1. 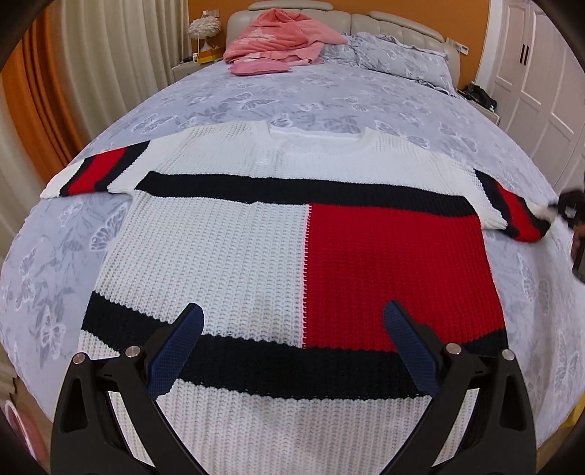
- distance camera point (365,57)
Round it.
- Somewhere near 92cm.
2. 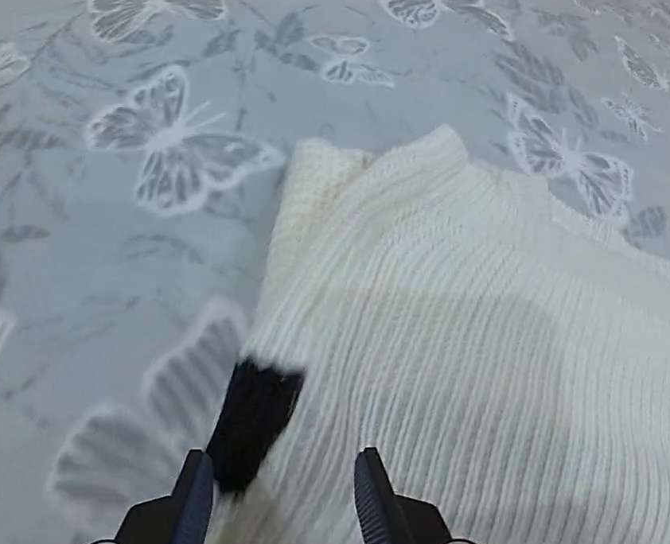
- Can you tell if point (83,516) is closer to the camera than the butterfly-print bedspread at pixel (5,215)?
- Yes.
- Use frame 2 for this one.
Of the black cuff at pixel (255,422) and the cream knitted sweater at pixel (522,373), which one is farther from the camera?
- It would be the cream knitted sweater.
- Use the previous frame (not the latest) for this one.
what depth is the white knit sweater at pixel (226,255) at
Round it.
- Its depth is about 21cm.
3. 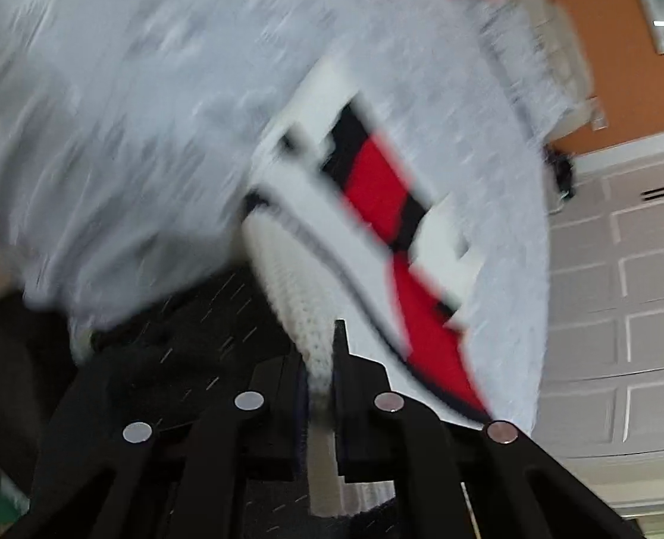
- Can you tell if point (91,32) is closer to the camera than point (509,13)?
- Yes.
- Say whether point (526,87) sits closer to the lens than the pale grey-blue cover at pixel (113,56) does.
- No.
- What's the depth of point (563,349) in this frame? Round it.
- Depth: 167cm.
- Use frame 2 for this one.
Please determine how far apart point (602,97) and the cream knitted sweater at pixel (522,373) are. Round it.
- I'd say 33cm.
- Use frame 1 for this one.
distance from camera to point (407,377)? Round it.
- Depth: 14cm.
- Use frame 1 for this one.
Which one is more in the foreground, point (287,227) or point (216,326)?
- The nearer one is point (216,326).
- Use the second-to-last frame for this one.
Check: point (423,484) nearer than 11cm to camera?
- No.
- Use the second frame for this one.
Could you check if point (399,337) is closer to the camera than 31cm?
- Yes.
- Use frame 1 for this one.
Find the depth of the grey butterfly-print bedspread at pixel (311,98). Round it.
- 51cm, roughly.
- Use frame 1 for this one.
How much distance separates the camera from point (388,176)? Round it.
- Approximately 29cm.
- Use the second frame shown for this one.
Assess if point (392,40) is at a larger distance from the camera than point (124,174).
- Yes.
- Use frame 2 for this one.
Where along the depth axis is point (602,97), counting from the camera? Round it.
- About 38cm from the camera.
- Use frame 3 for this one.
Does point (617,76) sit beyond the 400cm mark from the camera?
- No.
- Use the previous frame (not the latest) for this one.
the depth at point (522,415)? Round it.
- I'd say 17cm.
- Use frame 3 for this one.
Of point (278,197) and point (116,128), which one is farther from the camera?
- That would be point (278,197).
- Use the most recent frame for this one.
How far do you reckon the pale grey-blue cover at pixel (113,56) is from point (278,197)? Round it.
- Estimated: 22cm.
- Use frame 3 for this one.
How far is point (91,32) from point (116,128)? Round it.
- About 10cm.
